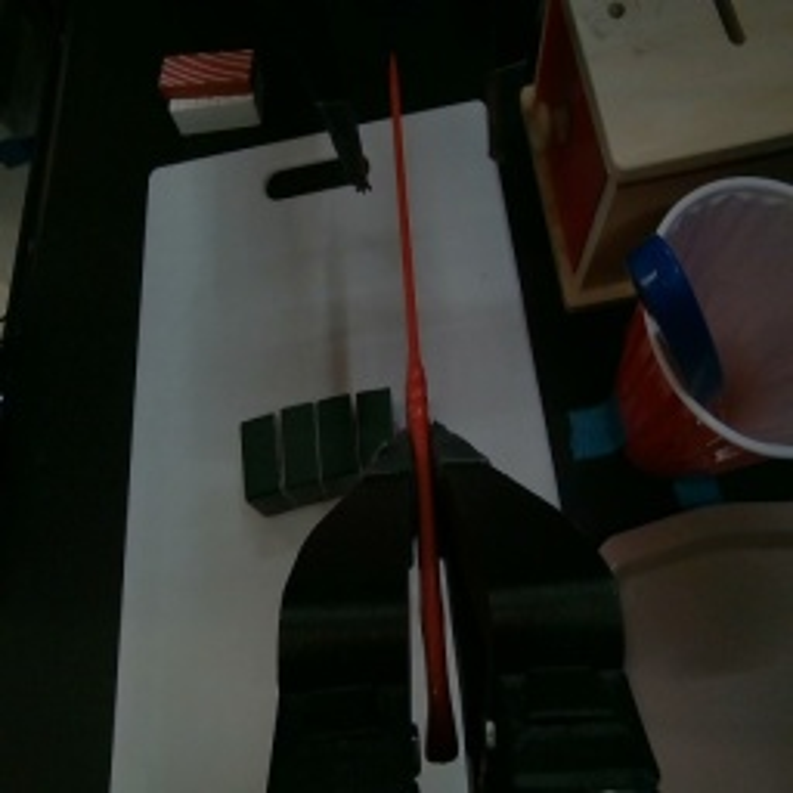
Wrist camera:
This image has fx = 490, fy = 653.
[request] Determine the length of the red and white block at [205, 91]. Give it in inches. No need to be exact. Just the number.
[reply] 3
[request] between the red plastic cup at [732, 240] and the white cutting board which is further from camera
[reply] white cutting board
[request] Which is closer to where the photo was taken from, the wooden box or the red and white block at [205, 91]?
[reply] wooden box
